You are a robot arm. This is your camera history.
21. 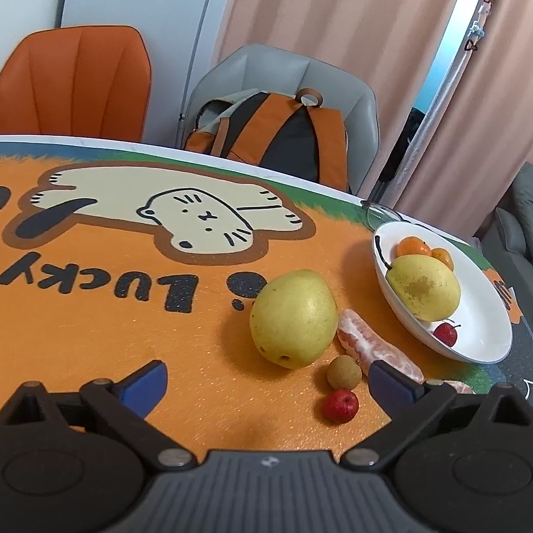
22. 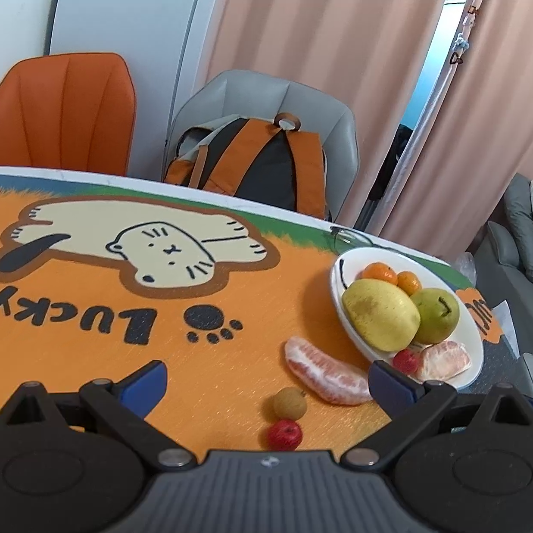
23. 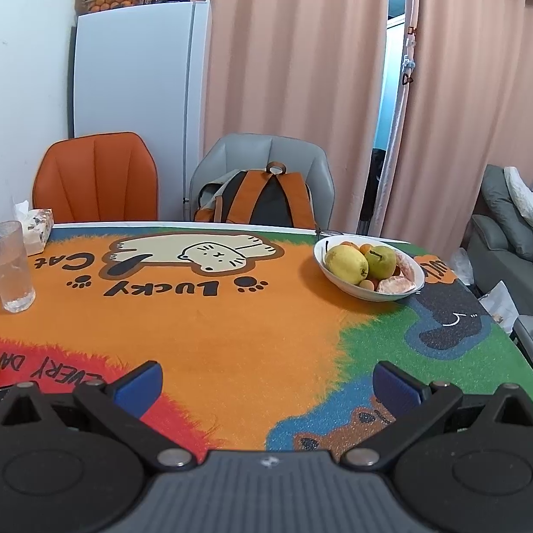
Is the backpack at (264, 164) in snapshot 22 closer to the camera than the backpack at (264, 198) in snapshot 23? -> yes
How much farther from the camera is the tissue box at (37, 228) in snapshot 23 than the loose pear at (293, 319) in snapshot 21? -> 31.9 centimeters
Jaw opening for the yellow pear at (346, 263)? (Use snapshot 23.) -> approximately 7.4 centimeters
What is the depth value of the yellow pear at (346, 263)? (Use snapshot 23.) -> approximately 49.7 centimeters
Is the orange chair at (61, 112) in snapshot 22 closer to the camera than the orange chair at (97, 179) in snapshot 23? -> yes
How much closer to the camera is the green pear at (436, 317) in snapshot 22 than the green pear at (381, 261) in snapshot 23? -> 21.8 centimeters
